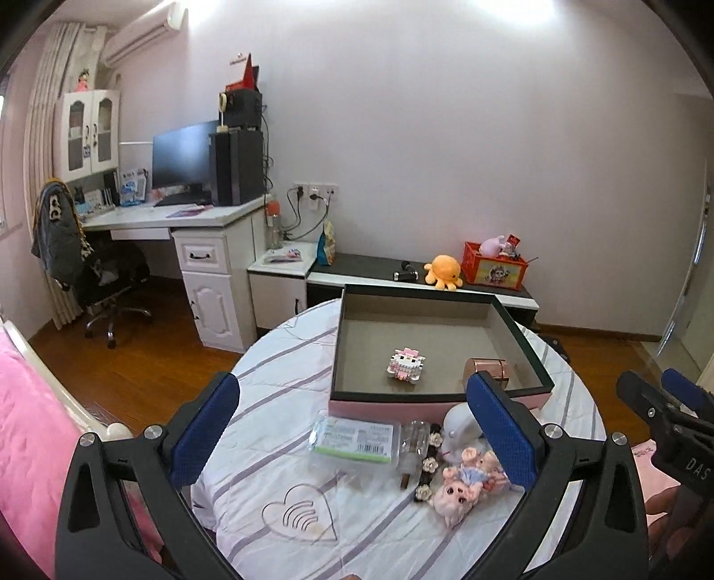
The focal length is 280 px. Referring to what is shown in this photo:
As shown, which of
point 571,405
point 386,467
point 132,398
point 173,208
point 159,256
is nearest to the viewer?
point 386,467

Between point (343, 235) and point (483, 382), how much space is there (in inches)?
57.92

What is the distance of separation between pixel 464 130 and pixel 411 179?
0.409 m

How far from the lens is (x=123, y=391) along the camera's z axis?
981 mm

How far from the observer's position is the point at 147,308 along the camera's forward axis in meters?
1.608

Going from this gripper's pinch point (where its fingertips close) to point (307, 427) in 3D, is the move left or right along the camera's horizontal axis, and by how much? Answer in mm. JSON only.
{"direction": "left", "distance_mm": 48}

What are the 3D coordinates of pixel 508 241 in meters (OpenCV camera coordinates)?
(0.909, -0.302, 1.379)

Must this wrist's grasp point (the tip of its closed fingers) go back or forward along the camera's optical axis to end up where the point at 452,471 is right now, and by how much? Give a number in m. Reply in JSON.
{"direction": "forward", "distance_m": 0.070}

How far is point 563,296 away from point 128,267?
112.07 inches

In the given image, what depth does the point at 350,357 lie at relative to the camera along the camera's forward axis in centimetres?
38.3

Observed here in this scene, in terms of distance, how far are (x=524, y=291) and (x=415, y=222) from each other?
2.360ft

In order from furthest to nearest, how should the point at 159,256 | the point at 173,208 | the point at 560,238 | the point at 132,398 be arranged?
1. the point at 159,256
2. the point at 560,238
3. the point at 173,208
4. the point at 132,398

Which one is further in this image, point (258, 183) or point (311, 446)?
point (258, 183)

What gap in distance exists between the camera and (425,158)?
4.134 feet

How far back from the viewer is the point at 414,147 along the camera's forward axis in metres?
1.241

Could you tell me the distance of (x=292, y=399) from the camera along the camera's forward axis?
12.29 inches

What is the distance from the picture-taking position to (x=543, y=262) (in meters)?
1.410

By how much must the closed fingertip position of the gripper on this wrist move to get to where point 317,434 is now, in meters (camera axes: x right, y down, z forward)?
(-0.033, 0.103, 0.112)

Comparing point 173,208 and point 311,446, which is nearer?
point 311,446

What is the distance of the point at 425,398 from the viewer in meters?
0.263

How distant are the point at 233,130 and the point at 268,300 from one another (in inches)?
33.38

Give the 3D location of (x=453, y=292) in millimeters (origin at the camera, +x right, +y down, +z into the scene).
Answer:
(181, -3, 463)

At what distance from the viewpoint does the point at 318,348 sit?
0.400m

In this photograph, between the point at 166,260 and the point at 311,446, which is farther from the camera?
the point at 166,260

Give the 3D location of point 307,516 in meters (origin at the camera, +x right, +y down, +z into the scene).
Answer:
(-0.039, 0.202, 0.186)

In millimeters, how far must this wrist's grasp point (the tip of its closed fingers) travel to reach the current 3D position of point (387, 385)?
231

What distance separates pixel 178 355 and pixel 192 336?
6.87 inches
